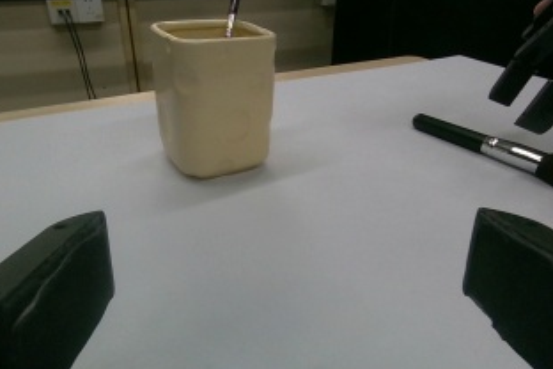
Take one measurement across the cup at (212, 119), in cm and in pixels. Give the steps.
Physical size ≈ 13.4 cm
Edge pixels: (212, 20), (212, 176)
Apparent size = 176 - 20 = 156 px
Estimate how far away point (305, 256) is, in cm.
24.4
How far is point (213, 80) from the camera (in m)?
0.269
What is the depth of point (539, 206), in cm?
29.8
